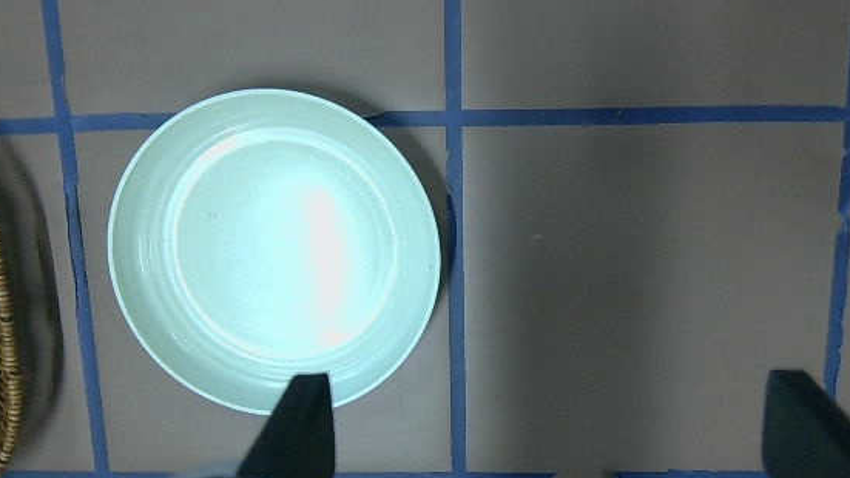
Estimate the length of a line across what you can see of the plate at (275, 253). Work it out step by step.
True size ≈ 19.6 cm
Opposite edges: (109, 267), (437, 231)
Size in pixels = √((437 − 109)² + (267 − 231)²) = 330 px
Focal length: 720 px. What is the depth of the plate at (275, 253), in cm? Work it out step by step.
Depth = focal length × true size ÷ size in pixels = 720 × 19.6 ÷ 330 = 42.8 cm
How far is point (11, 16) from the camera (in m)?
0.425
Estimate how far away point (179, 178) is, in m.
0.430
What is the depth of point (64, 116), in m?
0.436
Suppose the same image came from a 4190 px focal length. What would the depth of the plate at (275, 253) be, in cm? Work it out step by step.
Depth = focal length × true size ÷ size in pixels = 4190 × 19.6 ÷ 330 = 248.9 cm
